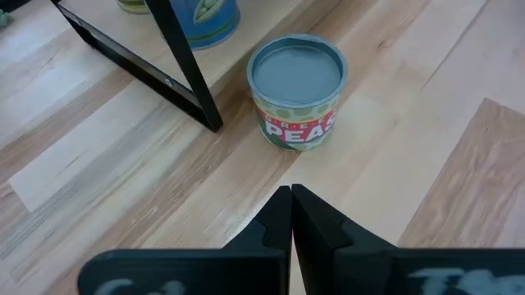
At full length, the can near (298, 68) measures close to 8.1 cm.
The can near (298, 68) measures 5.4 cm across.
